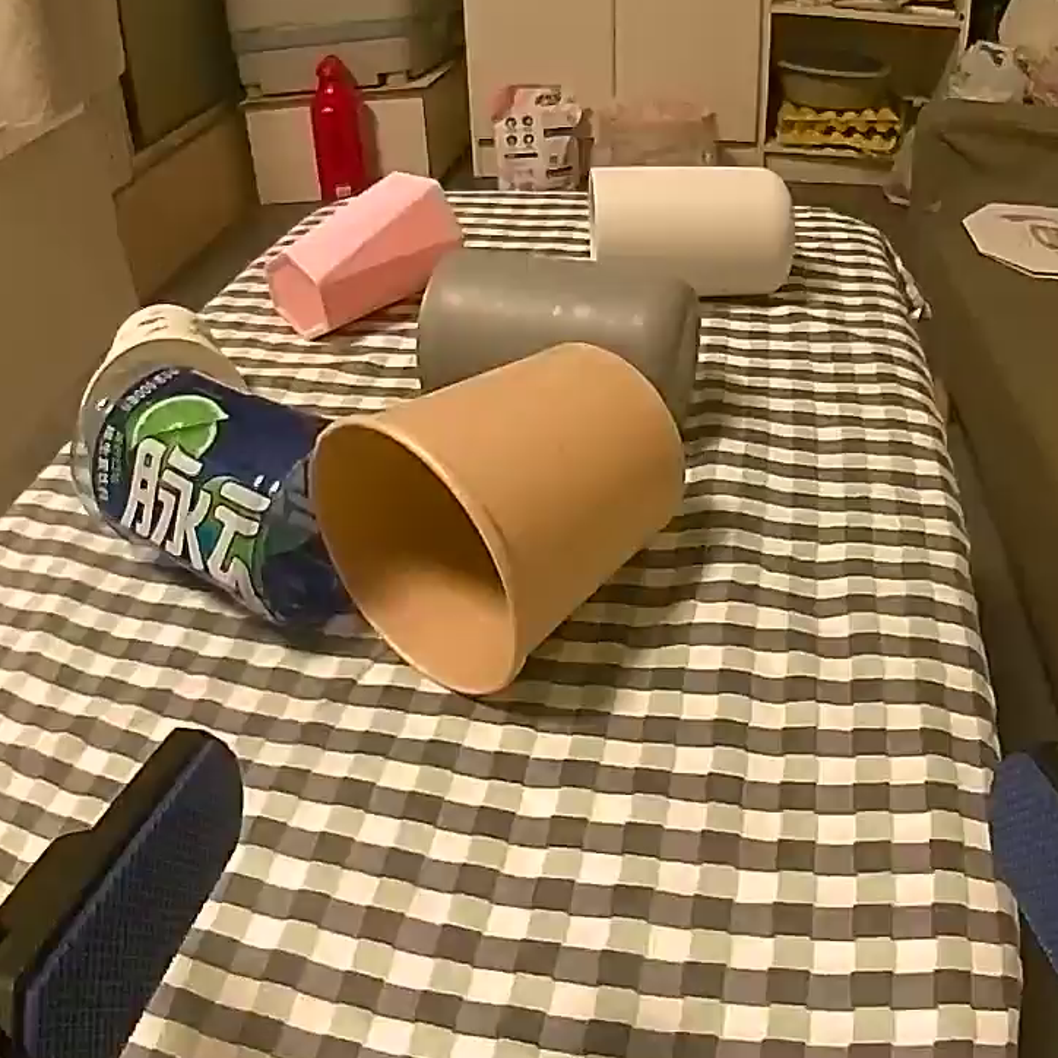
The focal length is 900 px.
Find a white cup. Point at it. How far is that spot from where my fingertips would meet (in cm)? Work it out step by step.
Where the fingertips would meet: at (627, 730), depth ≈ 12.9 cm
White cup: at (694, 228), depth ≈ 42.5 cm
Ahead = object depth - fingertip depth = 42.5 - 12.9 = 29.6 cm
Right of the fingertips ≈ 3.5 cm
Down from the fingertips ≈ -15.9 cm
Straight-line distance = √(ahead² + right² + down²) = √(29.6² + 3.5² + (-15.9)²) = 33.8 cm
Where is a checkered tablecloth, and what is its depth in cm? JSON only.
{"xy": [592, 889], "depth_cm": 20.9}
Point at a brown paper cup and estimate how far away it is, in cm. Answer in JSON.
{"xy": [497, 509], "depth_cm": 21.8}
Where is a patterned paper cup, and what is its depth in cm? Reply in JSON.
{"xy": [161, 345], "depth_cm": 30.7}
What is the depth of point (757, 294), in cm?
47.0
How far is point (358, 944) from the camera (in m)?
0.194
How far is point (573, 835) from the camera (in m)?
0.221
